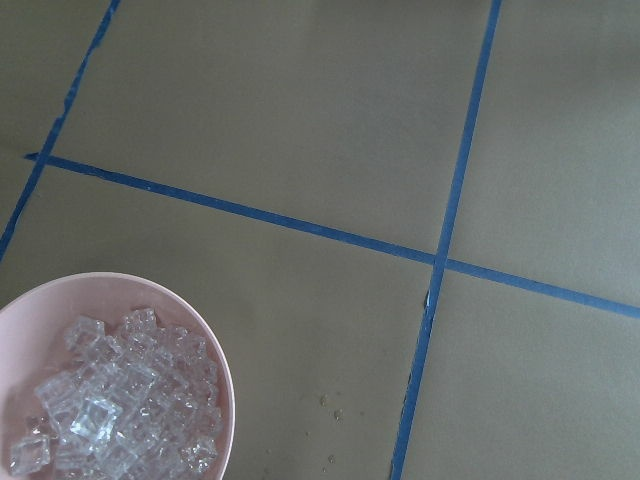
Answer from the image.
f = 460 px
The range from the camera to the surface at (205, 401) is 14.6 inches.
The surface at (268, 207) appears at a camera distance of 17.6 inches.
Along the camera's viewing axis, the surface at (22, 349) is 14.1 inches out.
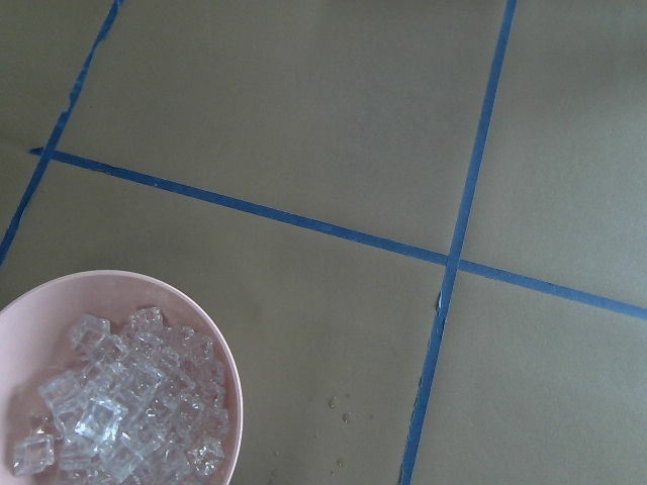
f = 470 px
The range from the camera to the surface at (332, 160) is 17.8 inches.
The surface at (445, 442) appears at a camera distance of 15.5 inches.
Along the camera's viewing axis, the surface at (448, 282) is 16.7 inches out.
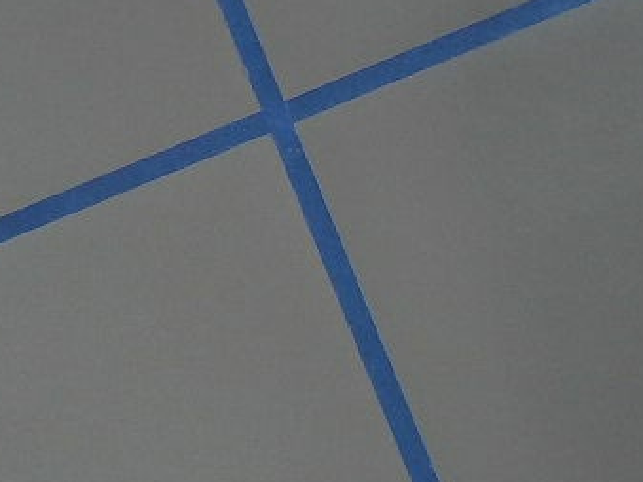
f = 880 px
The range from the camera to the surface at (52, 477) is 14.1 inches.
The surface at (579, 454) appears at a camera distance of 13.9 inches.
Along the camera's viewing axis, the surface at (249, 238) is 14.2 inches out.
